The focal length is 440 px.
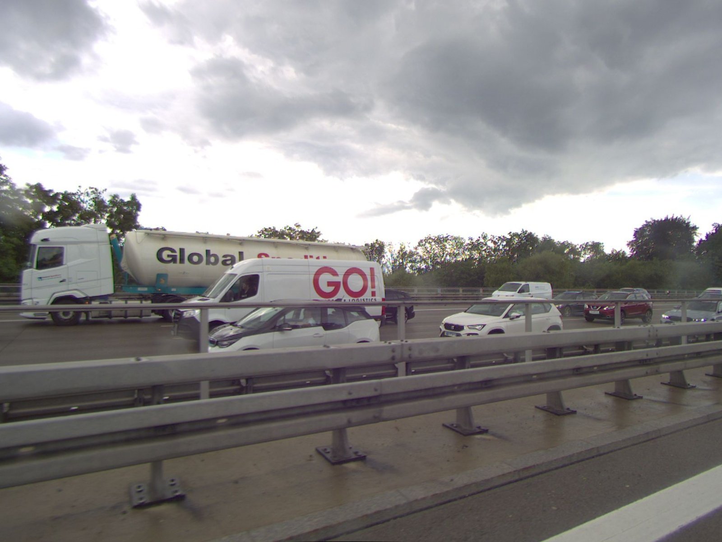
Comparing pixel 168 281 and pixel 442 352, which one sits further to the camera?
pixel 168 281

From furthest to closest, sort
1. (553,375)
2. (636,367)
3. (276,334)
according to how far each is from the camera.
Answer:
1. (276,334)
2. (636,367)
3. (553,375)

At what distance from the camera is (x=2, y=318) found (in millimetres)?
12939

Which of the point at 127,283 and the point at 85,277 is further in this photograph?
the point at 127,283

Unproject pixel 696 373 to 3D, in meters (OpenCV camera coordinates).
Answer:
(5.00, 1.47, 6.74)

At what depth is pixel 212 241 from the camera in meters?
20.0

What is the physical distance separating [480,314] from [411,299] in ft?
25.4

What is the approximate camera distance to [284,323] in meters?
9.00

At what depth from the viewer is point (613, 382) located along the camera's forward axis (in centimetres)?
551

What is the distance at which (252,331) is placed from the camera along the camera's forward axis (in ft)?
28.4

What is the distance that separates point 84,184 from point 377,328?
34.4 metres

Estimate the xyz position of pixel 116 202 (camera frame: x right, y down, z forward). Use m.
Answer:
(-22.30, -6.02, 39.92)

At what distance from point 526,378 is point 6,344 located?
13.5 metres

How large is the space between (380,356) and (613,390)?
3.58 m

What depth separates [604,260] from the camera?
76570 millimetres

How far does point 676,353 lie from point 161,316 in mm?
18536

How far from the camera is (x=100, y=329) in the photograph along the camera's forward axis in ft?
49.1

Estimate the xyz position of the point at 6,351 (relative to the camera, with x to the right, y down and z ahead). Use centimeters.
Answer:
(-878, 190, 1077)

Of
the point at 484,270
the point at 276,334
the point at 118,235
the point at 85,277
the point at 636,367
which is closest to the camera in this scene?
the point at 636,367

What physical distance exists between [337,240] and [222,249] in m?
6.78

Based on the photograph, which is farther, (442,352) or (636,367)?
(636,367)

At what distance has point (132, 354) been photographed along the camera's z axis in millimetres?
10833

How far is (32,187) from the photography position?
37.5 m
